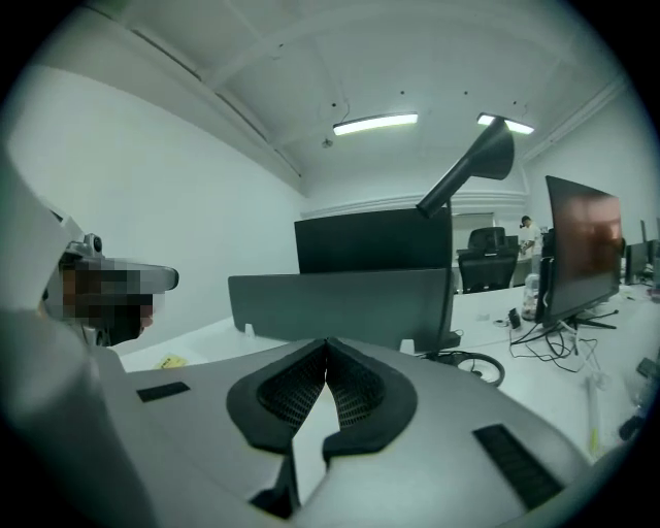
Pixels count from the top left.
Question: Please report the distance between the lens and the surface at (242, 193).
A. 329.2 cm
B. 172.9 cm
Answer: B

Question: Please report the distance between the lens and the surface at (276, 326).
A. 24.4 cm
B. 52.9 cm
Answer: B

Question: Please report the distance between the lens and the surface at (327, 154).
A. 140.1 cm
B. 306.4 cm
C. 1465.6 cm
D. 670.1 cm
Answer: B

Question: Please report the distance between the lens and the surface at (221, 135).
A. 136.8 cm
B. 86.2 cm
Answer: A

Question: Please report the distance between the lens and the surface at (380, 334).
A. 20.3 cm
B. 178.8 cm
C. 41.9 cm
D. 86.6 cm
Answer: C

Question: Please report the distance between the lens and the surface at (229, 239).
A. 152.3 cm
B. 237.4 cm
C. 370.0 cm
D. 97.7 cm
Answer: A

